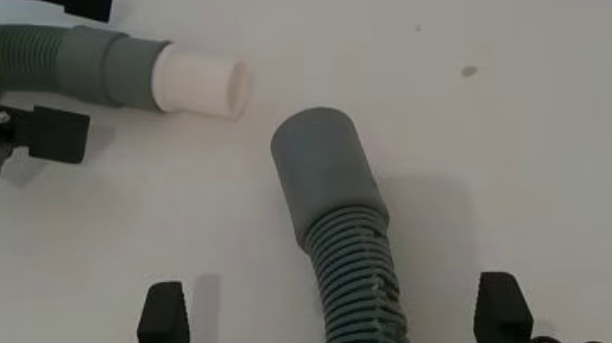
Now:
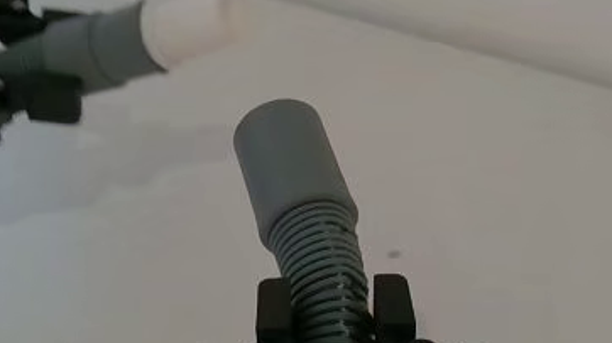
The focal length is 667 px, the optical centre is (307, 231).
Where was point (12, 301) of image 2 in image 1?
hidden
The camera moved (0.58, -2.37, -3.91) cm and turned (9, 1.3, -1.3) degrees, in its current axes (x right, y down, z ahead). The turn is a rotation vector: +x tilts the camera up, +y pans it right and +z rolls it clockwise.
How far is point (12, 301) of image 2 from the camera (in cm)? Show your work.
In image 1: hidden, so can't triangulate
Estimated depth ~ 31.6 cm
